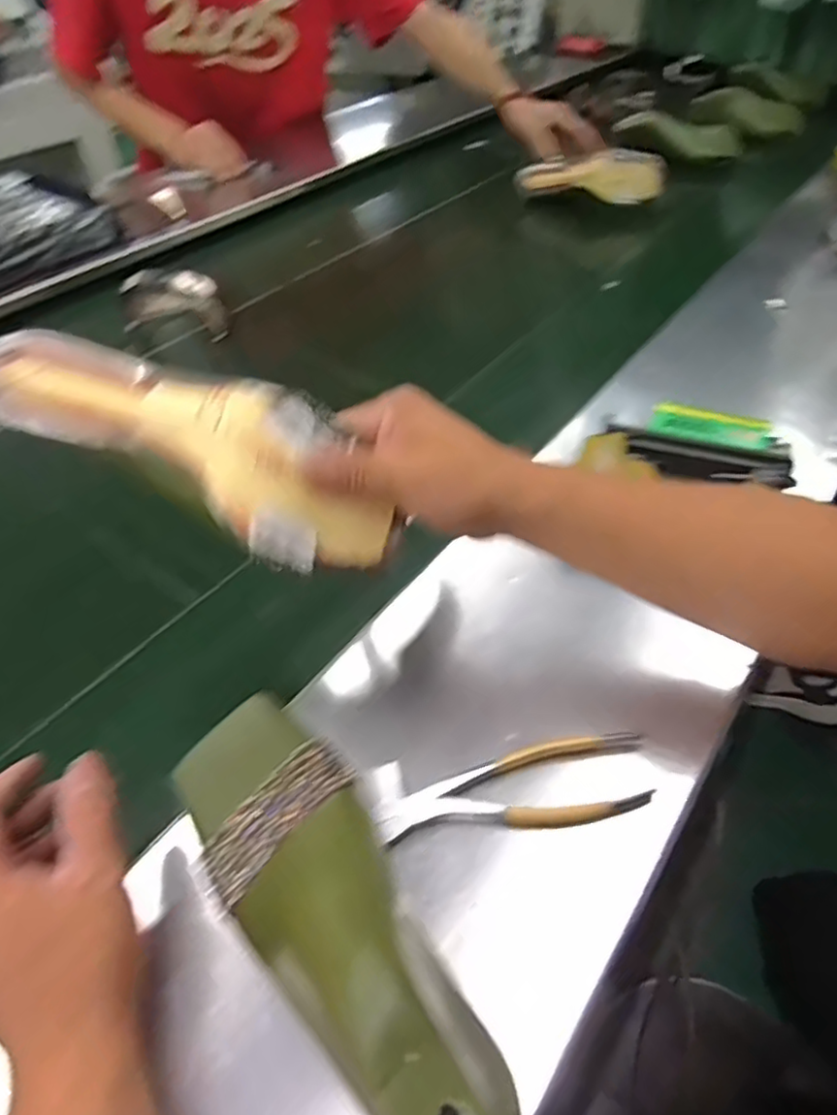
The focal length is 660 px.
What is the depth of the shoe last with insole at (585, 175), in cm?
110.5
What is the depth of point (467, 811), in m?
0.392
